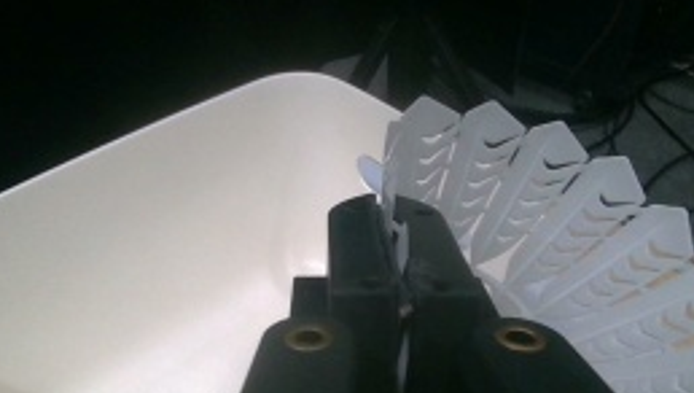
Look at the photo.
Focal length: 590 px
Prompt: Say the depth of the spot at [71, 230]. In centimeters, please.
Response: Around 28.6 cm

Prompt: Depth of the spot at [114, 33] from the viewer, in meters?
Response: Around 1.152 m

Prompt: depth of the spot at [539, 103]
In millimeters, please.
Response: Around 1593 mm

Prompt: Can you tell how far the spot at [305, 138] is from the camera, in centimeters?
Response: Around 34.9 cm

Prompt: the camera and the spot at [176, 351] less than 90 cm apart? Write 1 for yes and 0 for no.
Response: 1

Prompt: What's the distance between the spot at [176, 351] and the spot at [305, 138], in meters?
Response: Around 0.154 m

